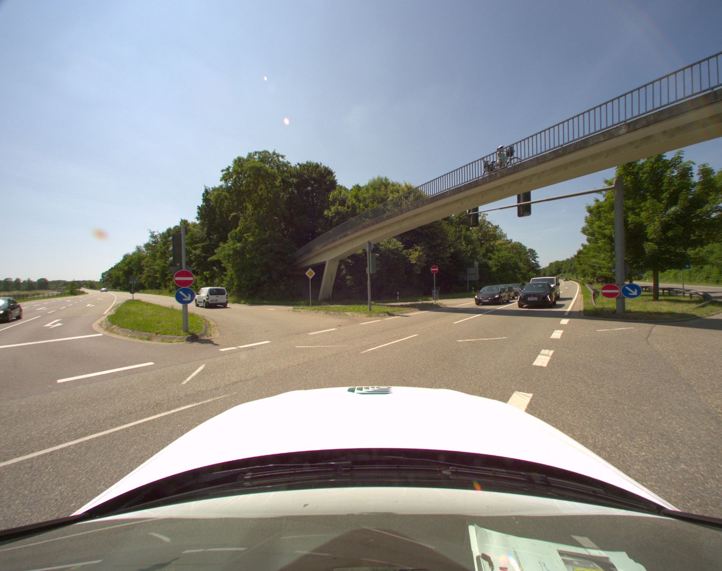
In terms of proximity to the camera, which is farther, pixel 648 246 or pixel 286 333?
pixel 648 246

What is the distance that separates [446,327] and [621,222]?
1458 cm

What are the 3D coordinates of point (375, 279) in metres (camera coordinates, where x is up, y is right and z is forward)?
(0.51, 1.06, 29.94)

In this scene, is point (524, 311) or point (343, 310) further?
point (343, 310)

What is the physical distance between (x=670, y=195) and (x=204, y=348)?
907 inches

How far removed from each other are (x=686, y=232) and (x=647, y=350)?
51.7 feet

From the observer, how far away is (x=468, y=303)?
21814mm

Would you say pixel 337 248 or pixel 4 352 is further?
pixel 337 248

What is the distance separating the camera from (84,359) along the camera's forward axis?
673 centimetres

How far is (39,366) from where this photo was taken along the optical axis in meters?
6.11

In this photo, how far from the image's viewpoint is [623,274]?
24.1 metres

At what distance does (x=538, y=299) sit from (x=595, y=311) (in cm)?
416

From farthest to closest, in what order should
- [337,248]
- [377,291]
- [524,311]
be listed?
[377,291] → [337,248] → [524,311]

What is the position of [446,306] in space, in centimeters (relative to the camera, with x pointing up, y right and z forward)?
(-166, 606, 2033)

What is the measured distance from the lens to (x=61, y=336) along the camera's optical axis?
34.0ft

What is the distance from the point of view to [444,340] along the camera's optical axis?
298 inches

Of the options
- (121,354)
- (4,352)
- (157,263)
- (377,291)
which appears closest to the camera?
(121,354)

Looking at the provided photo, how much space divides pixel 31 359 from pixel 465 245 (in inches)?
1879

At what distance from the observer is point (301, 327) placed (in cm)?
1113

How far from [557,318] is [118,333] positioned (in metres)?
17.3

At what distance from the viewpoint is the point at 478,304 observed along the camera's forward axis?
20642 mm

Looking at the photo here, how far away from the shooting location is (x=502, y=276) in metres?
60.7

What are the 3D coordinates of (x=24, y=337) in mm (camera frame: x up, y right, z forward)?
(-2030, -13227, 10460)
